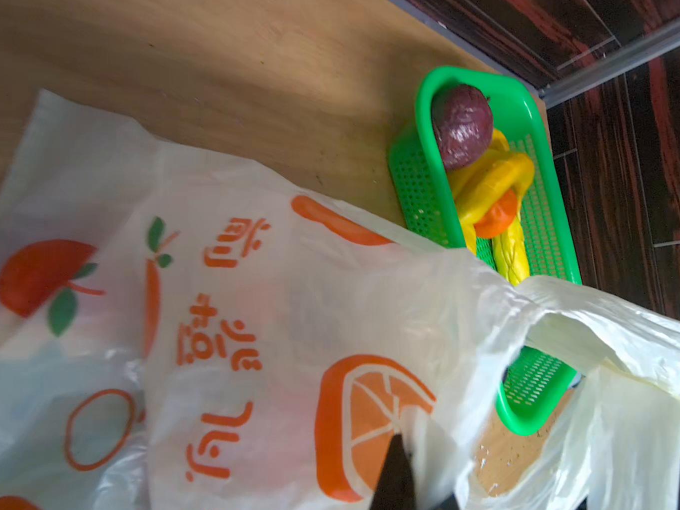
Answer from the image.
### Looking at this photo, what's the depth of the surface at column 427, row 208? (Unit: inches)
13.4 in

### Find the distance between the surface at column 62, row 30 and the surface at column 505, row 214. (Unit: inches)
16.4 in

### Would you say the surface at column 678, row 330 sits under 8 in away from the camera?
yes

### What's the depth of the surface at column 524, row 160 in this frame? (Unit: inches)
14.5 in

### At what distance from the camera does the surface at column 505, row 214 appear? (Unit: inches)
15.7 in

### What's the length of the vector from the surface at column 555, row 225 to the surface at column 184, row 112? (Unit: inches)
17.9 in

